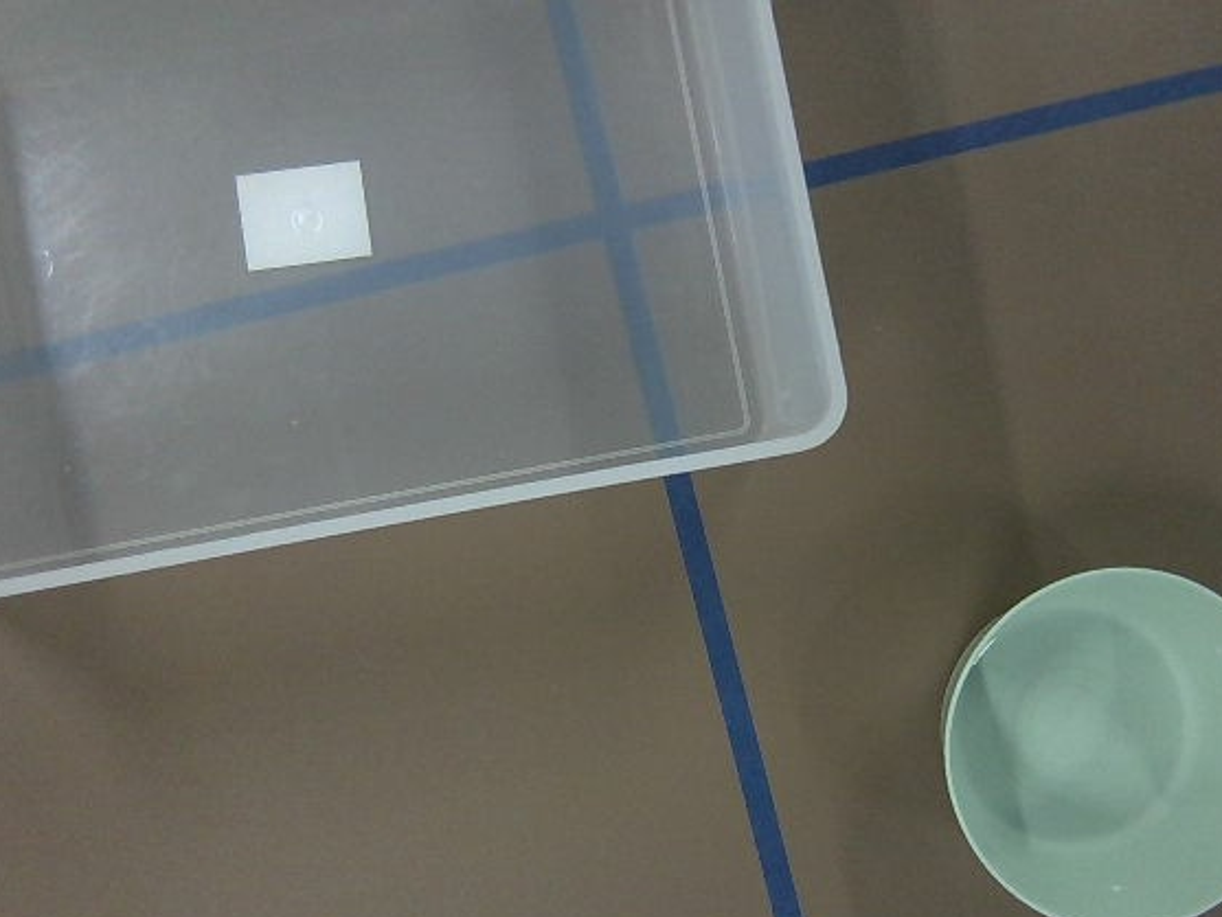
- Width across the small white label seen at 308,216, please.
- 4.5 cm
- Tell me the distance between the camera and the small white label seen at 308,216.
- 36.9 cm
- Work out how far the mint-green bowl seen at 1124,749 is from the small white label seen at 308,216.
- 35.8 cm
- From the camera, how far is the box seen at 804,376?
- 30.1 cm
